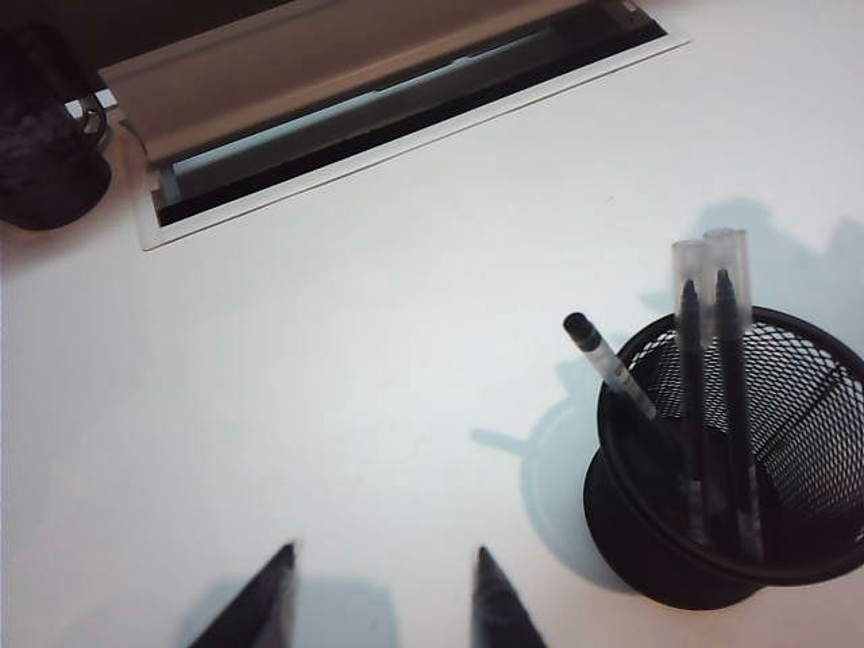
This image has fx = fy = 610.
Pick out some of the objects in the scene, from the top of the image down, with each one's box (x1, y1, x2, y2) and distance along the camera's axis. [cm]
black mug: [0, 26, 111, 230], 37.8 cm
black mesh pen holder: [583, 308, 864, 609], 21.8 cm

